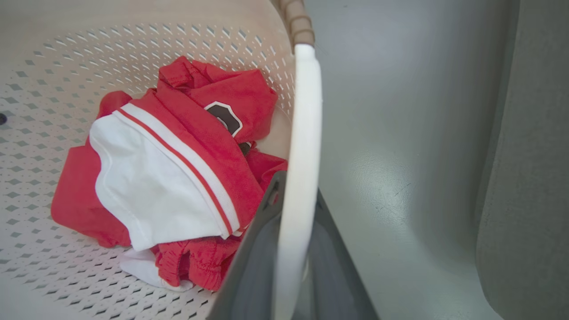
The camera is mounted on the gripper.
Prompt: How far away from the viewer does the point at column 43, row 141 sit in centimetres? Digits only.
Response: 20.1

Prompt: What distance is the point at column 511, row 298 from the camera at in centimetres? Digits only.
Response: 14.2

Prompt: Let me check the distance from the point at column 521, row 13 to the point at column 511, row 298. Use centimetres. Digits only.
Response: 24.9

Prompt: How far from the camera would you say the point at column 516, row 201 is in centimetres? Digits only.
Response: 15.8

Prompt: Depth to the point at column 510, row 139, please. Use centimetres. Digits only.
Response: 17.9

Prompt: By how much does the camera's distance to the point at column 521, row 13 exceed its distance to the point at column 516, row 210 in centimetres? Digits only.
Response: 3.3

